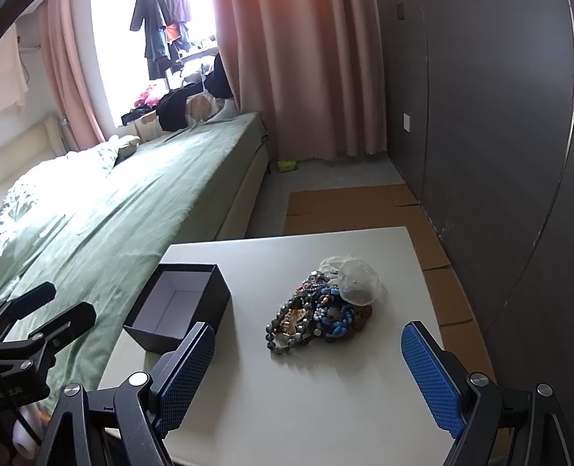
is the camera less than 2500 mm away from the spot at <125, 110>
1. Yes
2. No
1
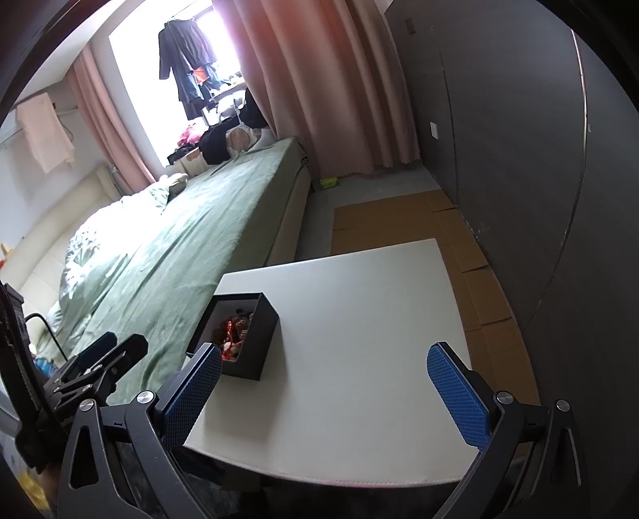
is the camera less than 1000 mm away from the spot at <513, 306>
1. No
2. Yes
2
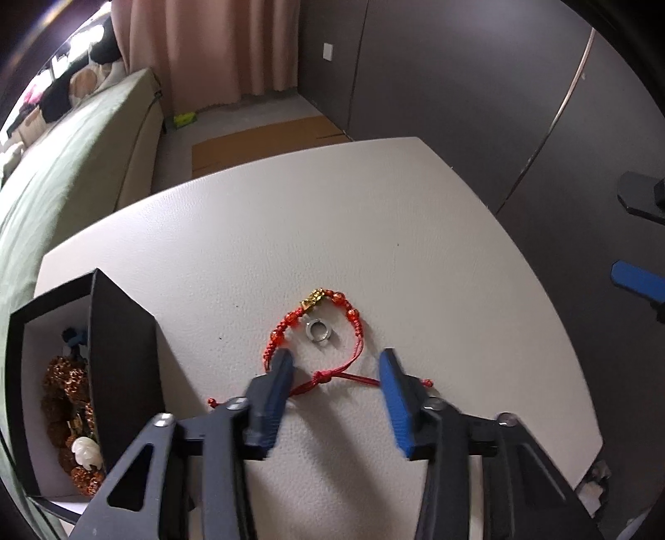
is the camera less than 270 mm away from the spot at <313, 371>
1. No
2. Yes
2
